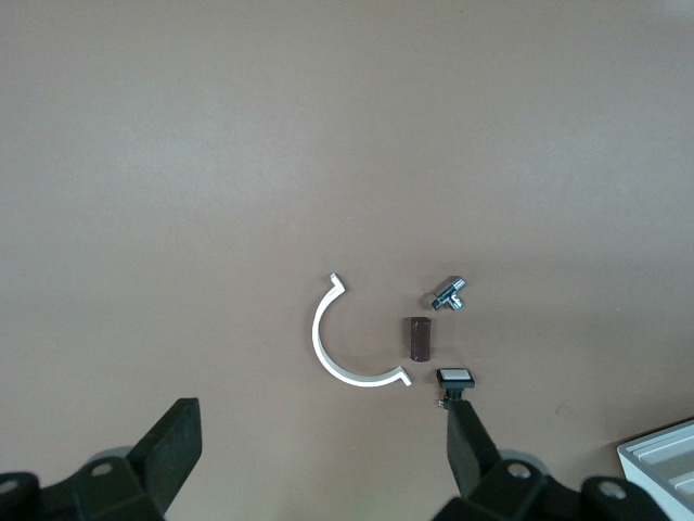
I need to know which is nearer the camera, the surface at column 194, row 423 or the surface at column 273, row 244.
The surface at column 194, row 423.
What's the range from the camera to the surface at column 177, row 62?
0.574 m.
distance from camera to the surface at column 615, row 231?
0.615 m.
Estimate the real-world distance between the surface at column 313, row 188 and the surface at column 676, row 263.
0.550 m.
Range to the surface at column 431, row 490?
0.672 m.
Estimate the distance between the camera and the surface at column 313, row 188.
0.601 m.
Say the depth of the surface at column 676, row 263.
0.623 m.
